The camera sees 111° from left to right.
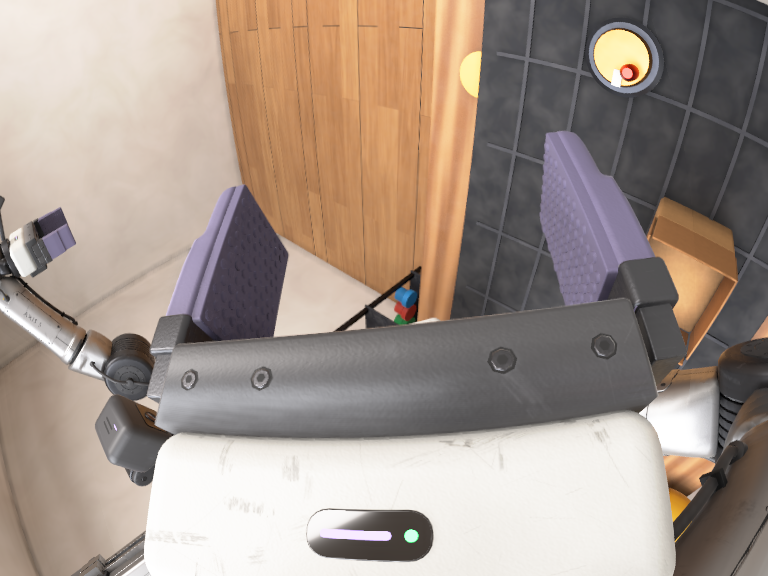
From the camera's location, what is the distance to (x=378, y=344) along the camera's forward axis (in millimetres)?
69

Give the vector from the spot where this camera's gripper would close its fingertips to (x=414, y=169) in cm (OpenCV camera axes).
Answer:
(14.6, -55.7, 177.4)

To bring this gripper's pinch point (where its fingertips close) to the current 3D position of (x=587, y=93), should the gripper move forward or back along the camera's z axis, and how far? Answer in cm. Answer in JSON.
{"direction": "forward", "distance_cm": 32.7}

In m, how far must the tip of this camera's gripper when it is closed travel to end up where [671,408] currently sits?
0.254

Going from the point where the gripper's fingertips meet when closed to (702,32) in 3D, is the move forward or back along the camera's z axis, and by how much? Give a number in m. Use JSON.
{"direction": "forward", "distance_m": 0.171}

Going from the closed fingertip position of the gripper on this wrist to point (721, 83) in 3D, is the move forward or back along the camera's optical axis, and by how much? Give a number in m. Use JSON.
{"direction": "forward", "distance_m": 0.188}

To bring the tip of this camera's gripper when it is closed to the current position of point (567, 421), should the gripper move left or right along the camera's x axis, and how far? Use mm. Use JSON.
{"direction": "right", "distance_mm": 24}

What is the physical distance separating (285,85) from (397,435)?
2.573m

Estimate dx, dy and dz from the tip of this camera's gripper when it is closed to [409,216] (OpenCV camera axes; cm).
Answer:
(13.1, -35.3, 196.8)

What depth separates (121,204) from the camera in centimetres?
242.9

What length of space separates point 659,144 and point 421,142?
1.465 metres

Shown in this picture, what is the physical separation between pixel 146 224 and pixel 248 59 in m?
1.456

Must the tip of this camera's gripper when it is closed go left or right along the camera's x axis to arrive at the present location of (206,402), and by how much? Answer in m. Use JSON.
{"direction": "left", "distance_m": 0.040}

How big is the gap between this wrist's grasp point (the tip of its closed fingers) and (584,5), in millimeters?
503

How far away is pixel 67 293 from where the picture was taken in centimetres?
231.6

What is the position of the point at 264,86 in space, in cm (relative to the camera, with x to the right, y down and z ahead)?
(-80.1, -135.1, 234.3)

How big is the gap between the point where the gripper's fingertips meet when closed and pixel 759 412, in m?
0.217

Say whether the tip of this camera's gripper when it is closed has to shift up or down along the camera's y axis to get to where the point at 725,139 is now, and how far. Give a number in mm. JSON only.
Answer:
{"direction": "up", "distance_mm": 160}

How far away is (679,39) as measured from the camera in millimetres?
326

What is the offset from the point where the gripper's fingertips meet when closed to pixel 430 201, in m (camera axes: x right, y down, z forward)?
(0.088, -0.144, 0.650)
